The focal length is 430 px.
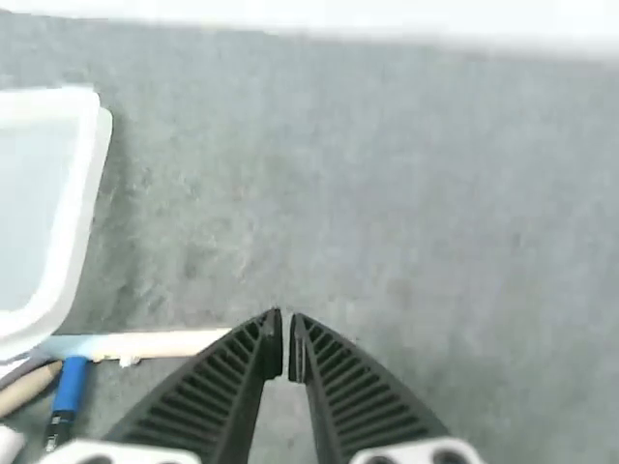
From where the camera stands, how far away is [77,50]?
358mm

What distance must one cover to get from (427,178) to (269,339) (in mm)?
187

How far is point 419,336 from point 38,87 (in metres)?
0.331

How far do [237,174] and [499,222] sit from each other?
0.162m

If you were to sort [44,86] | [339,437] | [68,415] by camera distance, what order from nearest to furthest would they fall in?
[339,437] → [68,415] → [44,86]

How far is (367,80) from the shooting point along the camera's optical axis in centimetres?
33.1

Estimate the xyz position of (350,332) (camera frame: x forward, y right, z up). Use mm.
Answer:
(220, 16, -50)

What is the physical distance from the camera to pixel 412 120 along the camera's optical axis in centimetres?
30.4

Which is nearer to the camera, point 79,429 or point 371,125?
point 79,429

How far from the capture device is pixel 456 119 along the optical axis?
303 mm

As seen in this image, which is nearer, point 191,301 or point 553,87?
point 191,301

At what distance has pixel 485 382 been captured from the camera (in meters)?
0.206

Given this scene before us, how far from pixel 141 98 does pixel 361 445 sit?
31.2 centimetres

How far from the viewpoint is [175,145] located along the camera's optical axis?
29.4 centimetres

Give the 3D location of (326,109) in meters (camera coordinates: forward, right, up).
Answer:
(0.313, 0.006, 0.088)

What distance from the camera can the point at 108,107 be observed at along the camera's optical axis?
317 millimetres

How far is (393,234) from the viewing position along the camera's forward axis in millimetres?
251

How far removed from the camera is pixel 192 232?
25.4 cm

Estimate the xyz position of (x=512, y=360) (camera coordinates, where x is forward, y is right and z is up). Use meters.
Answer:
(0.211, 0.094, -0.062)

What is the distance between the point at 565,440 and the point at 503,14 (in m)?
0.335

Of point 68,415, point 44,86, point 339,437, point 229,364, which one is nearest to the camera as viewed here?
point 339,437

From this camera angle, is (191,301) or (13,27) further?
(13,27)

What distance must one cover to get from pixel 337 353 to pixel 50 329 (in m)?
0.164
